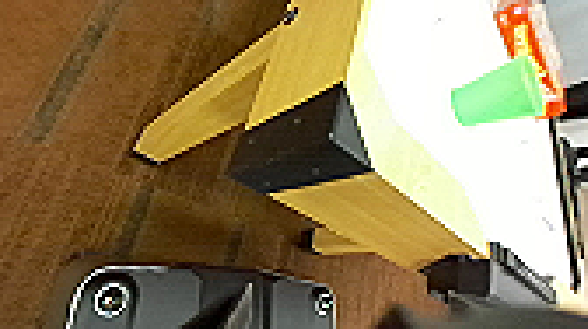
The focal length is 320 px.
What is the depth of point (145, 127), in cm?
92.4
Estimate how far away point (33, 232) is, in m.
0.73
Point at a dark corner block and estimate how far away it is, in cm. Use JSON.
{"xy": [299, 145], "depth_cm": 24.9}
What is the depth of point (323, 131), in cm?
23.5
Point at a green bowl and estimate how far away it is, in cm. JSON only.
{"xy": [498, 92], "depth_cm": 37.3}
